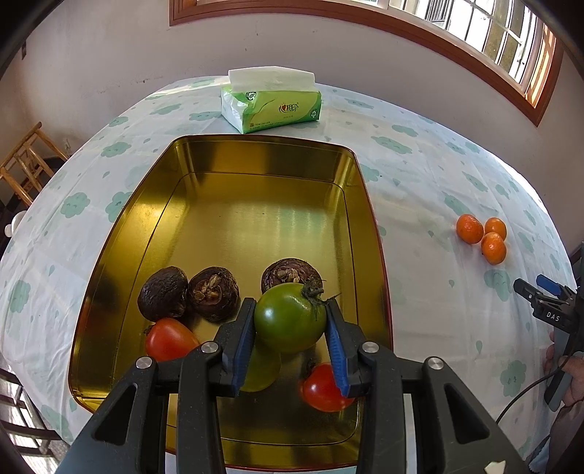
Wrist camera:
Between the gold tin at <238, 203> and the tissue pack at <272, 96>, which is nearer the lens?
the gold tin
Before I pick it up, is the green tomato at <291, 323> wider than 6 centimetres?
no
How far off is the green tomato at <291, 323> from whoever took this picture?
around 9.6 centimetres
How far is the red tomato at <319, 392> from me, looking through this camera?
around 10.4 centimetres
